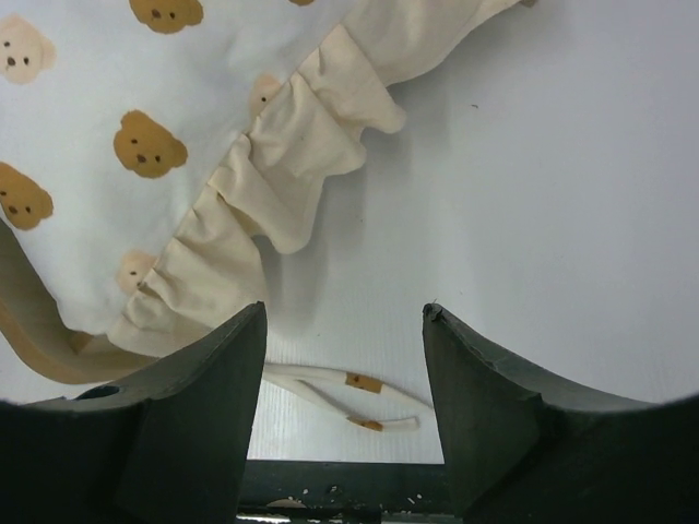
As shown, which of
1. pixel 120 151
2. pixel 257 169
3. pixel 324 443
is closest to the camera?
pixel 120 151

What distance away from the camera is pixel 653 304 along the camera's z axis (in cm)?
33.8

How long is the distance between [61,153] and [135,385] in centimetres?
21.3

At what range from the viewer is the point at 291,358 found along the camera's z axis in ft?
1.235

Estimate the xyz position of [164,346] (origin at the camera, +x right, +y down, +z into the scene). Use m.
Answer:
(-0.126, 0.057, 0.289)

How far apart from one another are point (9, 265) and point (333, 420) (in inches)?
10.14

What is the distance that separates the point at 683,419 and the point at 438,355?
0.088 metres

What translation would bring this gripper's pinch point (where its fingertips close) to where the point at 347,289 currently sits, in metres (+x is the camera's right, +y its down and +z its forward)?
(0.000, 0.007, 0.231)

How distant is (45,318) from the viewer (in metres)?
0.268

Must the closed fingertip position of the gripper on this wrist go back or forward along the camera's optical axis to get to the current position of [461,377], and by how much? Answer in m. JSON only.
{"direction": "back", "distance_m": 0.049}

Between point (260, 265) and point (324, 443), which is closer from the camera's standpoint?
point (260, 265)

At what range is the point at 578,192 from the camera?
14.32 inches

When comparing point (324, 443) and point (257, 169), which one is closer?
point (257, 169)

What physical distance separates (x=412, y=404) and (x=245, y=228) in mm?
197

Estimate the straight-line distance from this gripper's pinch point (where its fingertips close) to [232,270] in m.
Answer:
0.165

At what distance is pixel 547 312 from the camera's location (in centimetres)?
35.0

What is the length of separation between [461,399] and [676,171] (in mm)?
371

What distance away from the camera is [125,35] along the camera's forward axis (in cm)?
21.9

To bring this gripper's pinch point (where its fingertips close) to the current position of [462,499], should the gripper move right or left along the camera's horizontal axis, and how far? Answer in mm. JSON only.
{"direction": "right", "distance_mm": 29}

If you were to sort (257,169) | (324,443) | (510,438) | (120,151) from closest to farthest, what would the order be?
1. (510,438)
2. (120,151)
3. (257,169)
4. (324,443)

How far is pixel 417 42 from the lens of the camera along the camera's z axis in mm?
289

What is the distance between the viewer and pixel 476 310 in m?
0.359

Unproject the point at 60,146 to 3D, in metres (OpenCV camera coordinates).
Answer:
(-0.160, -0.065, 0.234)

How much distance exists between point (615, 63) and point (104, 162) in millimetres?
420

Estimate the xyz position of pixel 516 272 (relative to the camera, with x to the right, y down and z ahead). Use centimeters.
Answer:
(14.1, 0.8, 36.0)

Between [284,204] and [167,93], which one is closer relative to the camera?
[167,93]

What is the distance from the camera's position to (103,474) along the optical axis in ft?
0.186
